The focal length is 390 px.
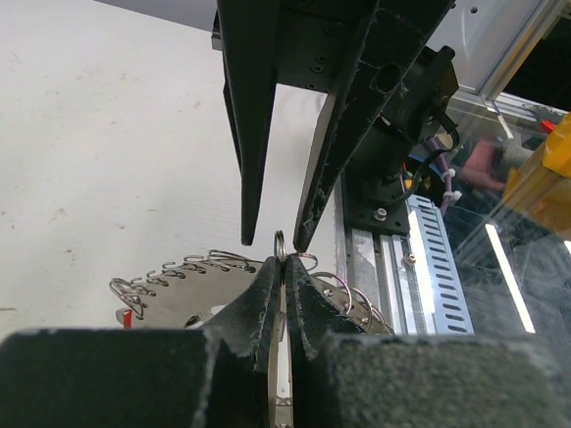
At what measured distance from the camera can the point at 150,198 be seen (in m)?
0.343

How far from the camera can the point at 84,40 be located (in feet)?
1.595

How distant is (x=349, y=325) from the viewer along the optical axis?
8.3 centimetres

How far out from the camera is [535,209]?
1.600 feet

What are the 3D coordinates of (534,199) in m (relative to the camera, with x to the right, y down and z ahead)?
(0.328, -0.019, 0.502)

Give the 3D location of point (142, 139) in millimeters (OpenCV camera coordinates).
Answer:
(-145, -75, 391)

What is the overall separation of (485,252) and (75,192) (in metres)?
0.406

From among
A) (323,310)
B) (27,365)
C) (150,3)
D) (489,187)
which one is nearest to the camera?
(27,365)

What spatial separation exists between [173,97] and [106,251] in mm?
228

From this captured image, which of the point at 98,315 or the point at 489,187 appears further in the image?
the point at 489,187

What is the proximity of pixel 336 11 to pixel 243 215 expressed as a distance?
0.079 m

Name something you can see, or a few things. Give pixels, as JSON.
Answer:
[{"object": "keyring", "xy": [182, 295]}]

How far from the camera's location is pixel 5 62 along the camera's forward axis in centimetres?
41.9

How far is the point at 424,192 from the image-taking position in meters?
0.460

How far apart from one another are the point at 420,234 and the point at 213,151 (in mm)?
234

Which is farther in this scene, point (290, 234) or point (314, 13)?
point (290, 234)

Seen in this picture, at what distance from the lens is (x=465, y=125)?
1.977 ft

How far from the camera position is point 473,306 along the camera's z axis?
1.162 feet
